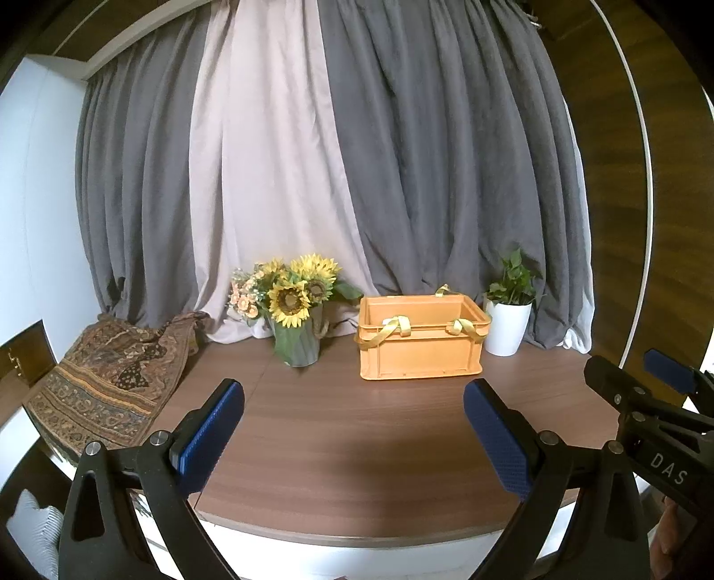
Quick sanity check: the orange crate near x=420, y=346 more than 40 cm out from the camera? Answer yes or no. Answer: yes
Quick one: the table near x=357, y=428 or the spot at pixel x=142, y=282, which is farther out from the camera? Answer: the spot at pixel x=142, y=282
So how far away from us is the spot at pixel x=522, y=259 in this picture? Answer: 66.5 cm
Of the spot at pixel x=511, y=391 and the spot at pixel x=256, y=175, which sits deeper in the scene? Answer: the spot at pixel x=256, y=175
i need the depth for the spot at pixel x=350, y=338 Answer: 82.0 cm
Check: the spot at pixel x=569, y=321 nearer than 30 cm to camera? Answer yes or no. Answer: no
